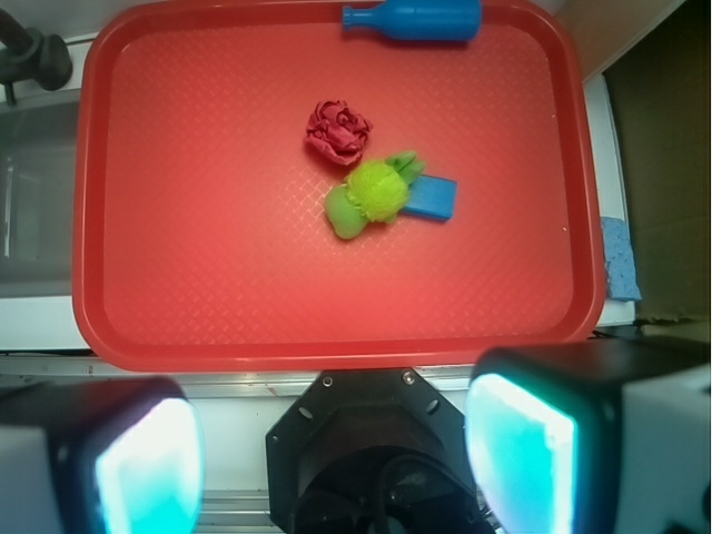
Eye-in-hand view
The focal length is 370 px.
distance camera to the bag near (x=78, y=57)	Bag not visible.
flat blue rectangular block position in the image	(x=431, y=198)
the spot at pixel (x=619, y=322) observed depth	29.8 cm.
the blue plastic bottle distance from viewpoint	28.2 cm.
